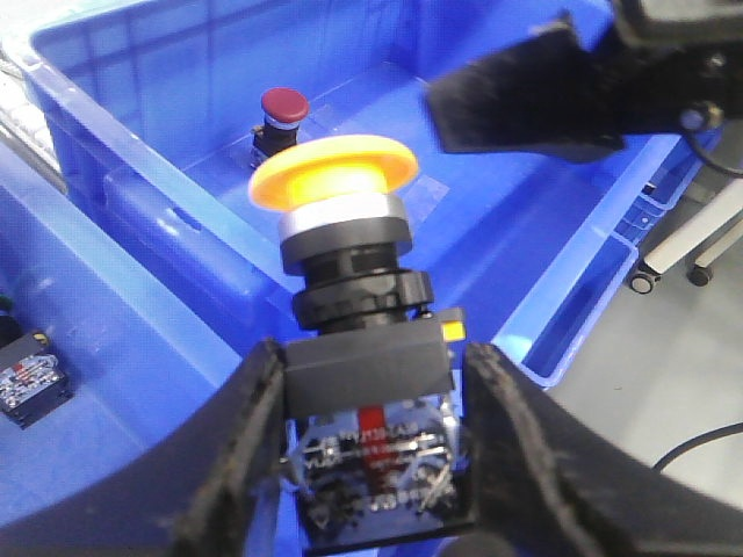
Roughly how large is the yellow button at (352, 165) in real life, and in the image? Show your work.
Actual span ≈ 3.4 cm
Opposite edges: (249, 185), (413, 154)
Span in the image = √((413 - 249)² + (185 - 154)²) = 167 px
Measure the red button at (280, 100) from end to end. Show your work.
Actual span ≈ 3.6 cm
Opposite edges: (267, 91), (302, 117)
Span in the image = √((302 - 267)² + (117 - 91)²) = 44 px
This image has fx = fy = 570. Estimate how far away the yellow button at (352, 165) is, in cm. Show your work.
Distance from the camera = focal length × actual span / span in the image = 570 × 3.4 / 167 = 11.6 cm
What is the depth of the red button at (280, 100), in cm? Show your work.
Distance from the camera = focal length × actual span / span in the image = 570 × 3.6 / 44 = 46.6 cm
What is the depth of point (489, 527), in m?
0.097
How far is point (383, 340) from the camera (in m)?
0.106
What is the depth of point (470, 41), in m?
0.597
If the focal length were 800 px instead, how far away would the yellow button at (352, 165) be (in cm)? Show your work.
Distance from the camera = focal length × actual span / span in the image = 800 × 3.4 / 167 = 16.3 cm
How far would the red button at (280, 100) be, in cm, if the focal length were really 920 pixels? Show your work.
Distance from the camera = focal length × actual span / span in the image = 920 × 3.6 / 44 = 75.3 cm
